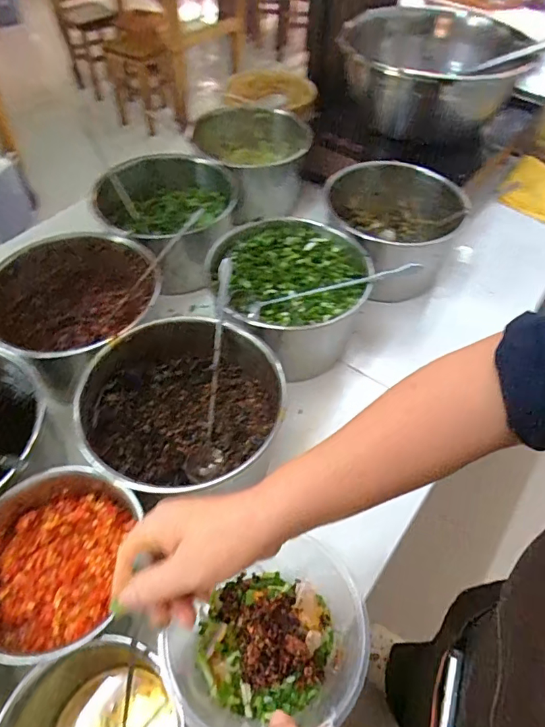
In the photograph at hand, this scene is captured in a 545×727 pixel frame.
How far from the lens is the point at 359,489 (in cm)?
32.7

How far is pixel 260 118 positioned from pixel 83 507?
2.504ft

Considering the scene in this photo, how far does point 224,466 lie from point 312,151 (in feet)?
2.059

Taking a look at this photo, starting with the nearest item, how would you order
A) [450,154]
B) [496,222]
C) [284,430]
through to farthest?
[284,430], [496,222], [450,154]

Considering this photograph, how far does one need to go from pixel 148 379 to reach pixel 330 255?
12.36 inches

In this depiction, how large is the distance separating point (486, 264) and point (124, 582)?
2.341 feet

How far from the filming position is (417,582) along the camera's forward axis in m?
1.106

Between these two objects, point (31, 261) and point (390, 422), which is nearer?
point (390, 422)

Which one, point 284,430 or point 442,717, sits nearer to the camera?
point 442,717

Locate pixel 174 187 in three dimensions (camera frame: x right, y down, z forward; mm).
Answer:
(-168, -301, 810)

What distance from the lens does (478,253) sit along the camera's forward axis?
783mm

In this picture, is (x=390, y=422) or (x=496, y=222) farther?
(x=496, y=222)

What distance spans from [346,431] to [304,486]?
0.175 ft

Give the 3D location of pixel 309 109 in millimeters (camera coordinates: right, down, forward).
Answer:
(81, -562, 1047)

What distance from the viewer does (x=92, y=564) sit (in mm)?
458

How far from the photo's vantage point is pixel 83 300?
2.268 ft

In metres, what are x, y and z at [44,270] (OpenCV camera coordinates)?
(-0.325, -0.132, 0.676)

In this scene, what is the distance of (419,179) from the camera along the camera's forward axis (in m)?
0.822

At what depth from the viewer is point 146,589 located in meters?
0.320

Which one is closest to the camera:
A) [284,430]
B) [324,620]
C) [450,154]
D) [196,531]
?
[196,531]

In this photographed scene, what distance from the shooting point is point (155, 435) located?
54.7cm

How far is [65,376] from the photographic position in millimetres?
612

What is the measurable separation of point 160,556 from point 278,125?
2.722 ft
